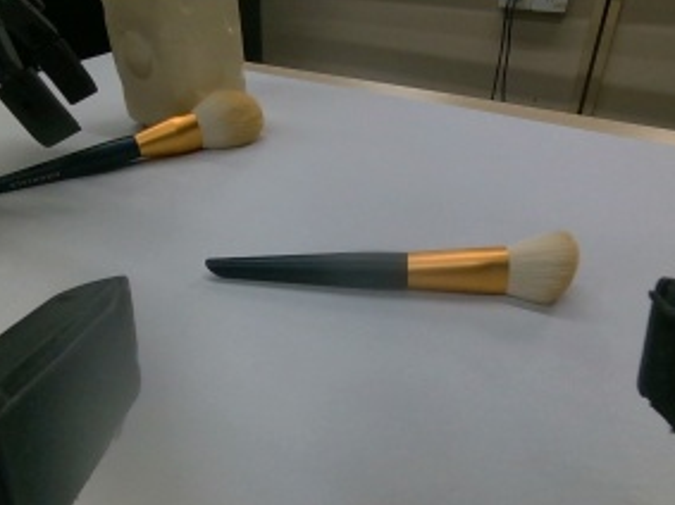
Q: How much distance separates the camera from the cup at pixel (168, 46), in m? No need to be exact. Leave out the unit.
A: 0.37
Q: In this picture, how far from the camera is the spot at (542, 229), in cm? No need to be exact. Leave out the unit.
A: 29
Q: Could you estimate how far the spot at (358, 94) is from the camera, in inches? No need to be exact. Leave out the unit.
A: 20
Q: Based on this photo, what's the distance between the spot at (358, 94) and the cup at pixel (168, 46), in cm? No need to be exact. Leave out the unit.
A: 20
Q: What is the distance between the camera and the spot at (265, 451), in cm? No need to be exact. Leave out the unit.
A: 18
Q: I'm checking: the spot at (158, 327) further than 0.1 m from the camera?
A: Yep.
